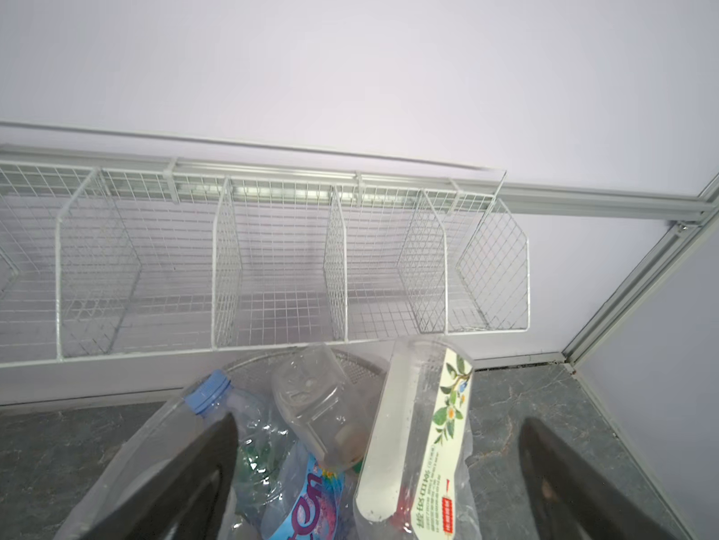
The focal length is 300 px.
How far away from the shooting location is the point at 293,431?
279 mm

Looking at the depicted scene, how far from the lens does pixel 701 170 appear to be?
46.0 centimetres

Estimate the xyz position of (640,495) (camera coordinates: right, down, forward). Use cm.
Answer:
(50.0, 37.4, 52.6)

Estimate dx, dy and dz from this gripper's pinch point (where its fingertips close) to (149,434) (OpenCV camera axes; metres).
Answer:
(-0.165, 0.069, 0.148)

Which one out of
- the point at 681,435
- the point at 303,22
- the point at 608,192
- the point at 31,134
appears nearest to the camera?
the point at 303,22

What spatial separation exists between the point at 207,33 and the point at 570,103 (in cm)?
39.8

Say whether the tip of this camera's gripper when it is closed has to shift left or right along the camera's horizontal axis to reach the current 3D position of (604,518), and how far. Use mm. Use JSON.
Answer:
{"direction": "right", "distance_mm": 46}

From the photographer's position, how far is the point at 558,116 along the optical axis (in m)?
0.365

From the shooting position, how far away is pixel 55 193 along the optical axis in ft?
1.042

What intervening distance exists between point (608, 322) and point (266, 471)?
0.766 meters

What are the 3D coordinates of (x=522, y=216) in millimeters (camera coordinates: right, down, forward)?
(255, -78, 465)

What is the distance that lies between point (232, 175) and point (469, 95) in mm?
271

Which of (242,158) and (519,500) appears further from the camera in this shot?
(519,500)

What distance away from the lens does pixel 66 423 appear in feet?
1.617

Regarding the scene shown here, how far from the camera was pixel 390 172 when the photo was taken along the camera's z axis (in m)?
0.376

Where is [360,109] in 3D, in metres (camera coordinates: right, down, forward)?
(0.001, -0.161, 0.323)

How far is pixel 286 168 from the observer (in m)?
0.340

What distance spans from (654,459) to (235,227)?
2.929 ft

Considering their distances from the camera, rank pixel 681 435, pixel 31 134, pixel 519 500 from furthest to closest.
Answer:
1. pixel 681 435
2. pixel 519 500
3. pixel 31 134

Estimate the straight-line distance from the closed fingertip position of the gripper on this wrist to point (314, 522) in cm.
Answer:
21.0

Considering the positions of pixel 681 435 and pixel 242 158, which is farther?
pixel 681 435

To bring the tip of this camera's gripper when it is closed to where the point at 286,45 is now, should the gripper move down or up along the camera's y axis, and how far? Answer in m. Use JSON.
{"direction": "up", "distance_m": 0.242}

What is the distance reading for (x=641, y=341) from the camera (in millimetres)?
624

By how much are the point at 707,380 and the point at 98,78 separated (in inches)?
37.49

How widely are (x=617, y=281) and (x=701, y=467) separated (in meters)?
0.336

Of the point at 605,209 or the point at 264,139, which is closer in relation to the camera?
the point at 264,139

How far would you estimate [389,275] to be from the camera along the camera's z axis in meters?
0.492
